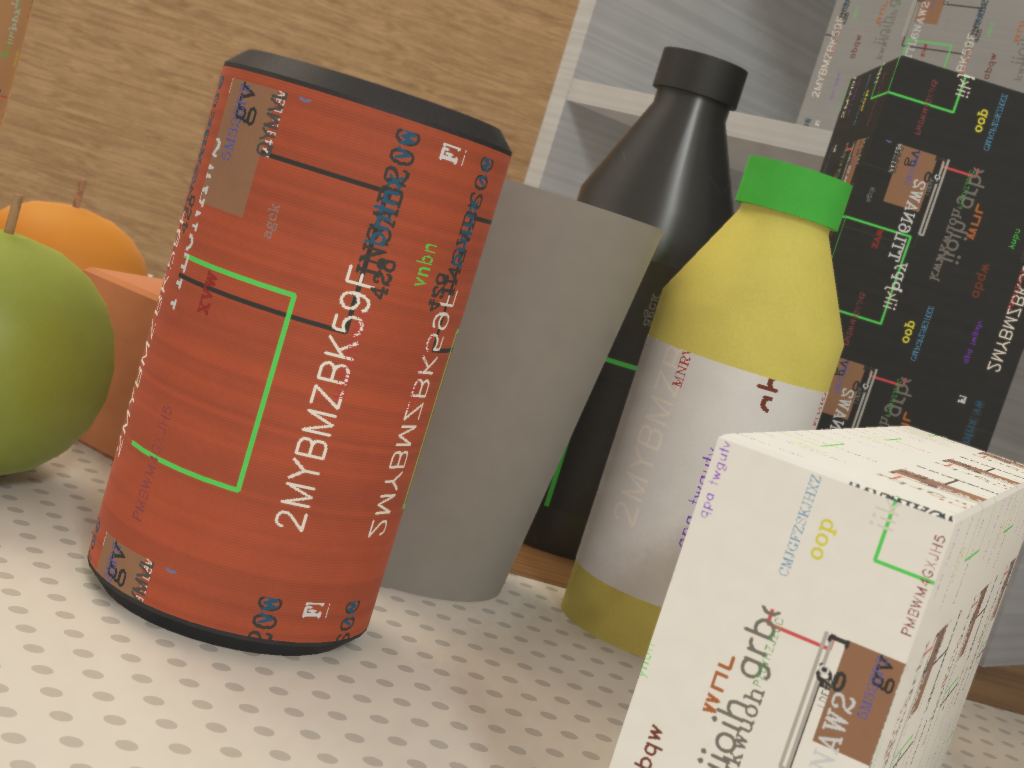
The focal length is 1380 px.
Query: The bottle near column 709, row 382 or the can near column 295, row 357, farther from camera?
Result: the bottle
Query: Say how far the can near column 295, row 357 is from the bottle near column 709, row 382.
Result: about 13.3 centimeters
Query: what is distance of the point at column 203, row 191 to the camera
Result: about 29.0 centimeters
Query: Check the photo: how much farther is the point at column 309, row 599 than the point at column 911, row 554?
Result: about 9.1 centimeters
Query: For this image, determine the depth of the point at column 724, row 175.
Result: about 46.5 centimeters
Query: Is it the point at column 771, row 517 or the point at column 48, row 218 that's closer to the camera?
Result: the point at column 771, row 517
